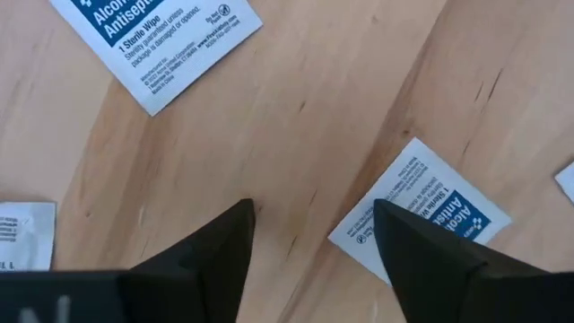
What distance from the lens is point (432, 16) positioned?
10.1 cm

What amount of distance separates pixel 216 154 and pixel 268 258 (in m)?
0.04

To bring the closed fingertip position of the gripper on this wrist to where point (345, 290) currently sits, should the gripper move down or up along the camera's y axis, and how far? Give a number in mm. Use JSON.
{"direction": "down", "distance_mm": 32}

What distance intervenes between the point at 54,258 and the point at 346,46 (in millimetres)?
132

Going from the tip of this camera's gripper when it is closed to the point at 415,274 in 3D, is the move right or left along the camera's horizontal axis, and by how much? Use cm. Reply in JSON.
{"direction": "right", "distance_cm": 2.4}

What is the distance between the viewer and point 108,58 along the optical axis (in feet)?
0.32

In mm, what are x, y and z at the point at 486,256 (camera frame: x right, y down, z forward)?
(44, 20, 64)

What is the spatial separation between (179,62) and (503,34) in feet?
0.38

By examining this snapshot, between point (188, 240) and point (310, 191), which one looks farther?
point (310, 191)

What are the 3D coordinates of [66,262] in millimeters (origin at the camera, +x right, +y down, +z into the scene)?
(-83, 37, 108)

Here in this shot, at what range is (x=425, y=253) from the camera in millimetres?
72

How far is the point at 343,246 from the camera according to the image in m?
0.11

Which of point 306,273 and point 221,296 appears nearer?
point 221,296

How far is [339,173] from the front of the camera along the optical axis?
10.9 cm

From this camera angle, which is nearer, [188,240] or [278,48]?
[188,240]

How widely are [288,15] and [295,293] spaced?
10.4 cm

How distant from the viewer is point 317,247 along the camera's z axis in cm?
11.3

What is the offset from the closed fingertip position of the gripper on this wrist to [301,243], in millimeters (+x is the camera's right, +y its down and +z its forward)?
(-5, 12, 3)

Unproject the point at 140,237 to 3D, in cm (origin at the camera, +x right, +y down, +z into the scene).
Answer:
(-5.6, 2.7, 10.8)

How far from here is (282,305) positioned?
0.381 ft

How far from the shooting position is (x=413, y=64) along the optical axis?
0.10 meters

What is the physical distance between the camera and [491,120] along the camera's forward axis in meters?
0.11

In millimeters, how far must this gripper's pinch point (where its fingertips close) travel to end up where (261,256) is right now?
27

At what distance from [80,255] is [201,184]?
5.3cm

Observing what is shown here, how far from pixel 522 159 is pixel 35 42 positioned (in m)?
0.18
